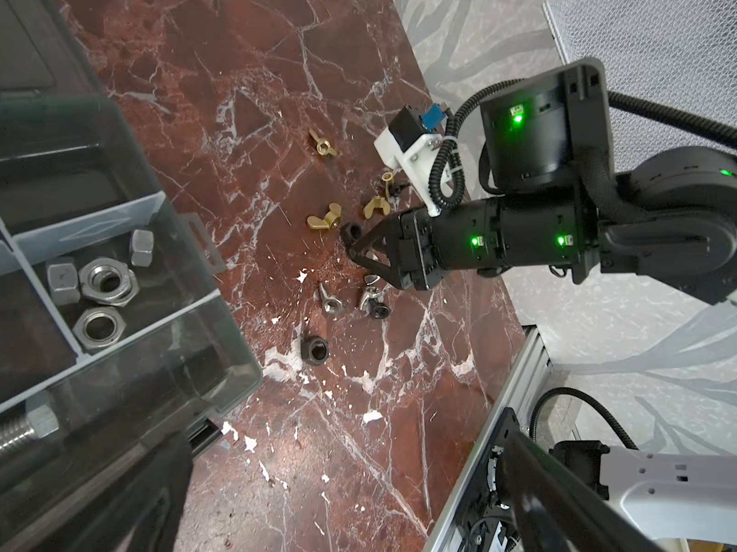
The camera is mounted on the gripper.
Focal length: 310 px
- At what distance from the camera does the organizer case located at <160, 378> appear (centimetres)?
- Approximately 21.0 centimetres.
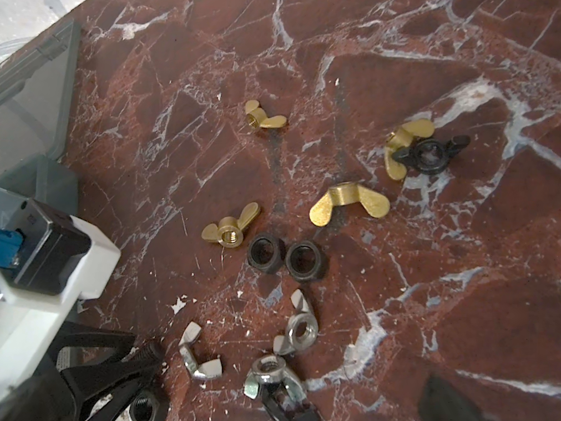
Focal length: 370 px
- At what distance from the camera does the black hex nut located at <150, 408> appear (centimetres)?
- Approximately 26.1 centimetres.
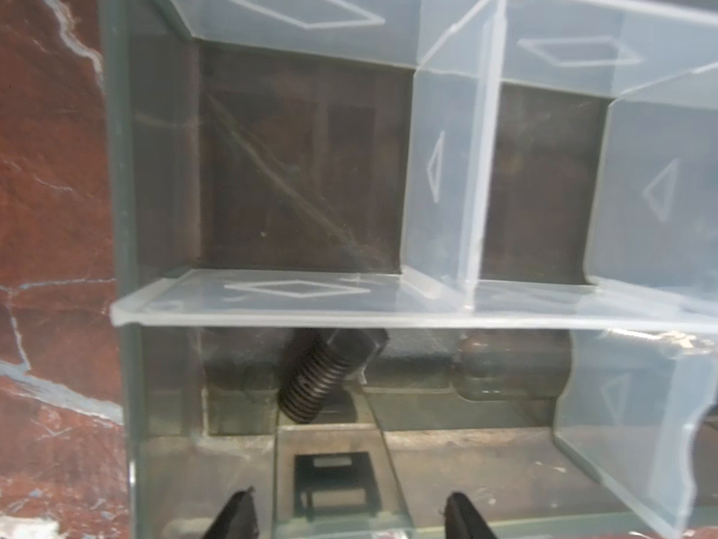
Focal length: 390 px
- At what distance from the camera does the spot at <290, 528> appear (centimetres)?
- Approximately 10.1 centimetres.
